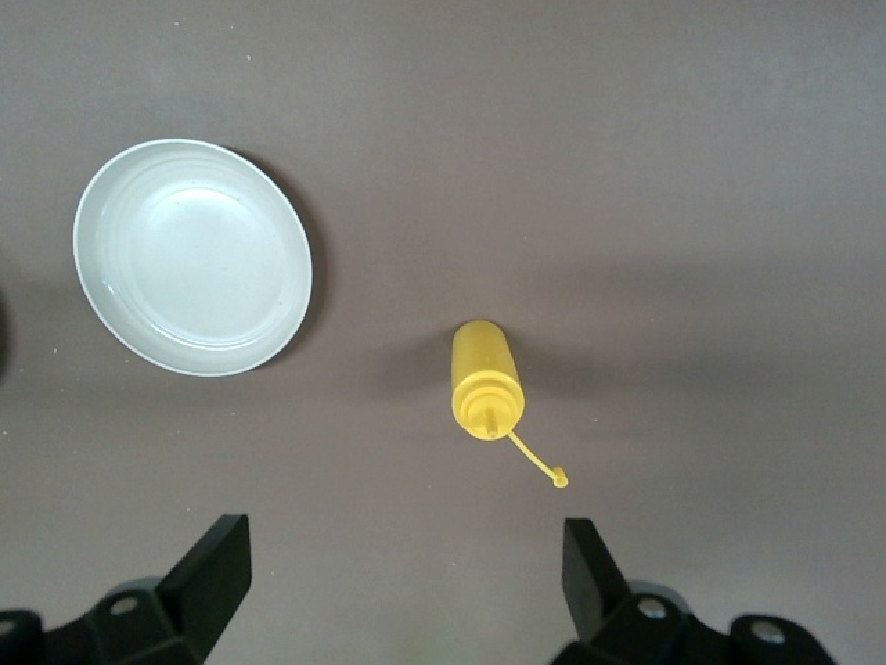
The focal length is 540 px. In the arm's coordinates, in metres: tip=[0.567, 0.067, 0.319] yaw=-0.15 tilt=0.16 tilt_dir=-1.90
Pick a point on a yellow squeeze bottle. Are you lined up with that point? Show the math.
Yellow squeeze bottle: pixel (487, 394)
Where the gripper would land: (440, 305)
Error right in the image ≈ 0.034 m
Error up in the image ≈ -0.025 m
Image right, in the arm's axes = (cos(yaw), sin(yaw)) = (cos(-0.15), sin(-0.15)) = (0.989, -0.149)
Image up, in the arm's axes = (-sin(yaw), cos(yaw)) = (0.149, 0.989)
Move = error right * image right + error up * image up = 0.034 * (0.989, -0.149) + (-0.025) * (0.149, 0.989) = (0.030, -0.030) m
Goal = tip + move = (0.567, 0.067) + (0.030, -0.030) = (0.597, 0.037) m
Distance to move = sqrt(0.030^2 + (-0.030)^2) = 0.042 m
Lined up (within 0.02 m)? 0.042 >= 0.02, so no
